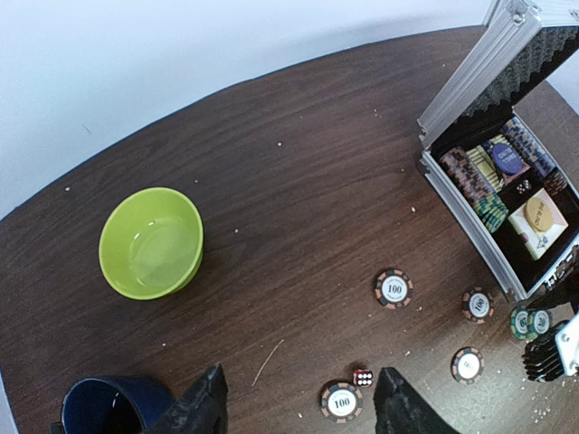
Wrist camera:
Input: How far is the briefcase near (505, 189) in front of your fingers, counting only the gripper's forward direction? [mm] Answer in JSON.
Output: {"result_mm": 259}
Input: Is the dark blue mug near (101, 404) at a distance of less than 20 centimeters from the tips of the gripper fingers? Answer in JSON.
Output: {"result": false}
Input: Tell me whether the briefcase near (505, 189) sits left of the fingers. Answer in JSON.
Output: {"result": false}
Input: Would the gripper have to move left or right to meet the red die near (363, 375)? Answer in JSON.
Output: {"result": "right"}
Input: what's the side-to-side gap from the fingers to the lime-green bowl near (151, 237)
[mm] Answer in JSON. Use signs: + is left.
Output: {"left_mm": 163}
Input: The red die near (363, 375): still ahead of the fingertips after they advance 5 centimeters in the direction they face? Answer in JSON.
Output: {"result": true}
